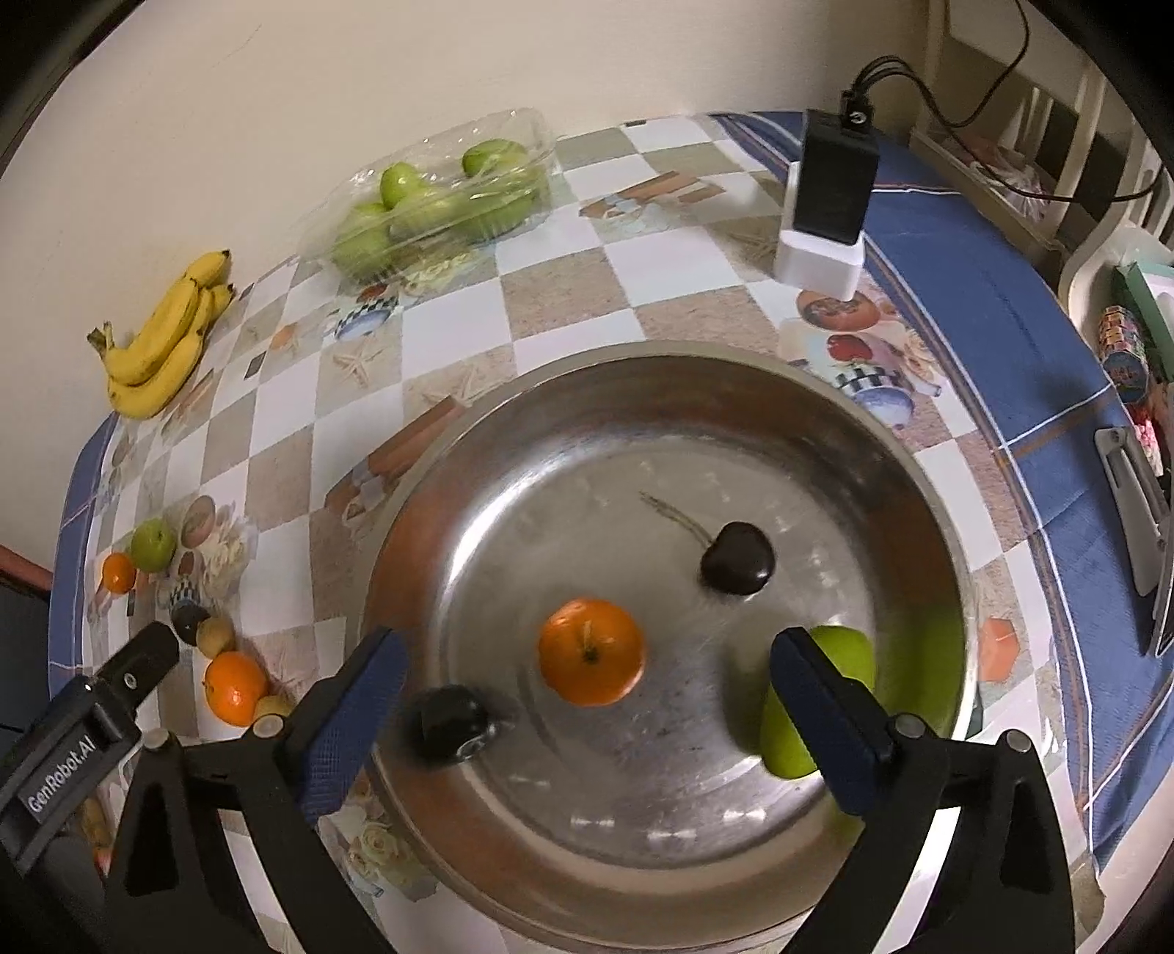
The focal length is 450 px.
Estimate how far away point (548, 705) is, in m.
0.165
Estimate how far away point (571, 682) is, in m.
0.141
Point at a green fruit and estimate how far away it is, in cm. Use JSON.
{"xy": [401, 180], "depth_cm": 27.5}
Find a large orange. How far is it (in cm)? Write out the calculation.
Location: (588, 647)
Endpoints: (538, 652), (644, 652)
Size in pixels = 644 - 538 = 106 px
Actual size: about 3.6 cm
Depth = focal length * actual size / size in pixels = 450 * 3.6 / 106 = 15.3 cm
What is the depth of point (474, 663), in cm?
17.6
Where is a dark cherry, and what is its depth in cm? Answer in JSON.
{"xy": [739, 558], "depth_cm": 15.2}
